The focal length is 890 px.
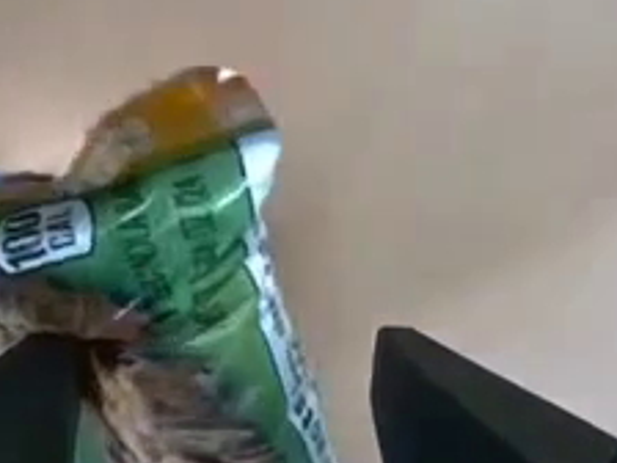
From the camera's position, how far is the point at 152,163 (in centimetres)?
9.2

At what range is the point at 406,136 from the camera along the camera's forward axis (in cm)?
9.9

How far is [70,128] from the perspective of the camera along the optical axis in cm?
8.7

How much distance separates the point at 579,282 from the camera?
11.6 cm

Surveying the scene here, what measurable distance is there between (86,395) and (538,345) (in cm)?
5.7

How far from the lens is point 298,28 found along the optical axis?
0.090 metres

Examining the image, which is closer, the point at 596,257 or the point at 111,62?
the point at 111,62

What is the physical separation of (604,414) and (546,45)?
0.181 ft

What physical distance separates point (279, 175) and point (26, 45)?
0.099ft

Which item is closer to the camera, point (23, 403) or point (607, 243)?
point (23, 403)

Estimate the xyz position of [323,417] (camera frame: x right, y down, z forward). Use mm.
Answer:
(1, 23, 115)

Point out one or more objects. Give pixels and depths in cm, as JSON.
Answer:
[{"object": "green-wrapped granola bar", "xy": [194, 376], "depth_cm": 10.3}]

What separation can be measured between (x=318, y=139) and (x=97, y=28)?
0.026 meters

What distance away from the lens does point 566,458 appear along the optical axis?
76 millimetres

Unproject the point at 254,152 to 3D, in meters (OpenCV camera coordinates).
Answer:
(-0.006, -0.008, 0.094)

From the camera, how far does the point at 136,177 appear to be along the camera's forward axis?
0.092 metres

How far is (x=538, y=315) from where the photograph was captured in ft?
0.383
